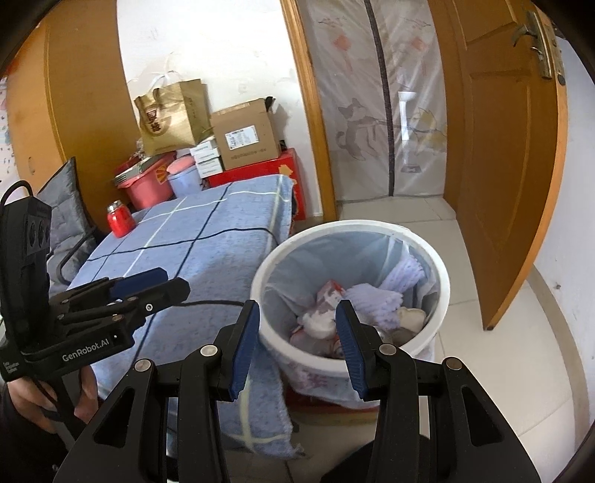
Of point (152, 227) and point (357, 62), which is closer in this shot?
point (152, 227)

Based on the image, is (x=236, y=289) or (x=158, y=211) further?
(x=158, y=211)

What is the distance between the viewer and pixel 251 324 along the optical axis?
10.1 cm

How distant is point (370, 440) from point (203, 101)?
143.0cm

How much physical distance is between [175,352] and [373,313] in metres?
0.226

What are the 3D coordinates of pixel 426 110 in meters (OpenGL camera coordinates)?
(0.765, 0.816, -0.992)

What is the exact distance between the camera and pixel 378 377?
0.066 metres

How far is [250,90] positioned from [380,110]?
723 millimetres

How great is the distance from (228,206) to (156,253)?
0.187m

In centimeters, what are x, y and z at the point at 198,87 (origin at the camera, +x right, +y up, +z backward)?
(-43.7, 72.9, -76.6)

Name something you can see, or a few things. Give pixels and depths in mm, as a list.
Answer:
- tissue (318,321): 304 mm
- bin (353,224): 347 mm
- small red jar (120,219): 531 mm

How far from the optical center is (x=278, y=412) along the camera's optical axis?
0.191 metres

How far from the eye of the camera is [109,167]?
0.785 metres

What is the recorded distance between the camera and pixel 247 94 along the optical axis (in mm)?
860

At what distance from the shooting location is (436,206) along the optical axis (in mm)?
1240

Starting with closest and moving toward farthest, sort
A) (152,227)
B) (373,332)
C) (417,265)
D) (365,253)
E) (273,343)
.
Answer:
1. (373,332)
2. (273,343)
3. (417,265)
4. (365,253)
5. (152,227)

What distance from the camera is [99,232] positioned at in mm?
624

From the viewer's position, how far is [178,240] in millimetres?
428
